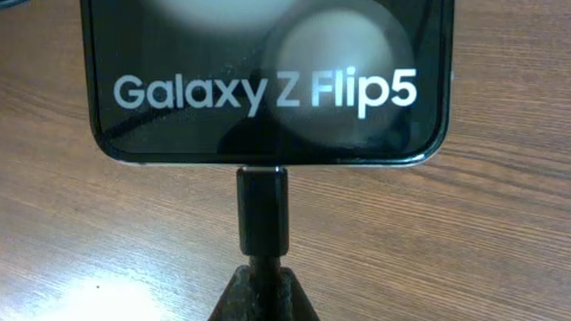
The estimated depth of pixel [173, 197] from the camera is 36.8 cm.
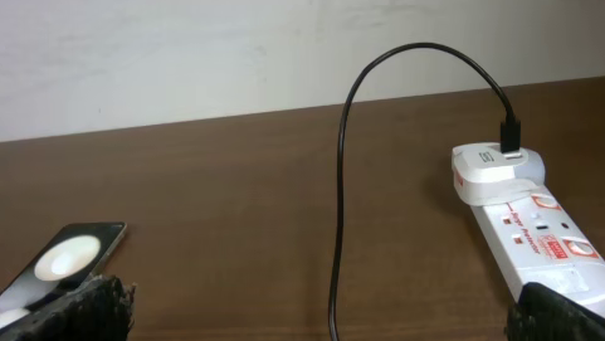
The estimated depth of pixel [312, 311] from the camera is 30.7 cm.
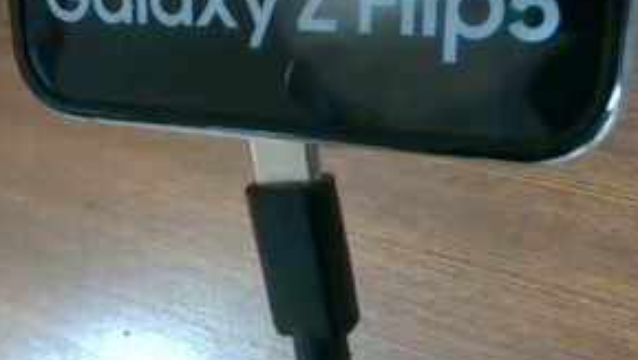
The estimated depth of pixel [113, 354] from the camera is 44.1 cm.
